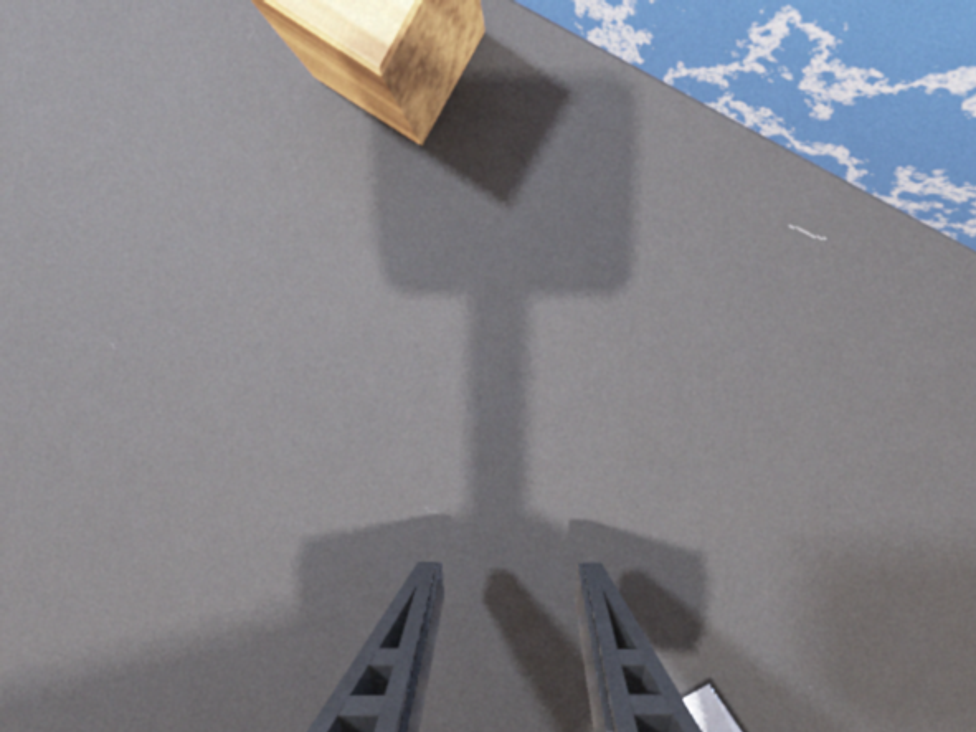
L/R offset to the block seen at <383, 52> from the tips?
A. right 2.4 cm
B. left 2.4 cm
B

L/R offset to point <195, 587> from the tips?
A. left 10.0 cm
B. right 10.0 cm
A

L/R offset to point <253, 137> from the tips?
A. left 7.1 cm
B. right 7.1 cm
A

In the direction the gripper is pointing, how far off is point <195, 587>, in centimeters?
1.9 cm

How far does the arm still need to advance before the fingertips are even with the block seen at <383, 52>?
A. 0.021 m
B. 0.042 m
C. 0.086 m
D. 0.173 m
A

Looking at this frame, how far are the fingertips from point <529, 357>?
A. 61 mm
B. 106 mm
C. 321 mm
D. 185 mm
A

